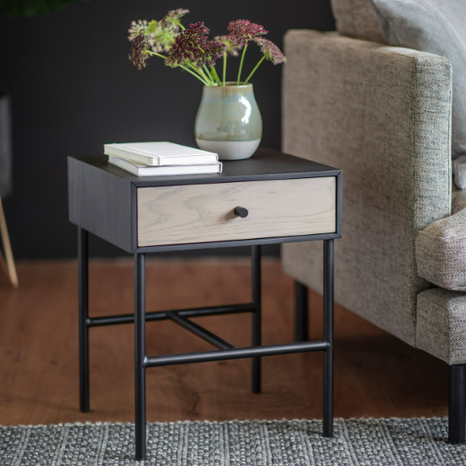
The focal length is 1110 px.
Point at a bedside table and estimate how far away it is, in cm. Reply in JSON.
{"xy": [202, 224], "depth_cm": 197.5}
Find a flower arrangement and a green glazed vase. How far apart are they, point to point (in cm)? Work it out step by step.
Flower arrangement: pixel (197, 46), depth ~ 204.4 cm
Green glazed vase: pixel (229, 121), depth ~ 212.4 cm
Difference in the image plane ~ 14.3 cm
Depth difference = 212.4 - 204.4 = 8.0 cm
Distance = sqrt(difference in the image plane**2 + depth difference**2) = sqrt(14.3**2 + 8.0**2) = 16.4 cm
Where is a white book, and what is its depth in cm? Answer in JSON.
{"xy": [160, 153], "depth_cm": 198.9}
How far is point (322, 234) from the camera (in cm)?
205.2
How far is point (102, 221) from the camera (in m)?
2.062
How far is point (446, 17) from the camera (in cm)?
225.3
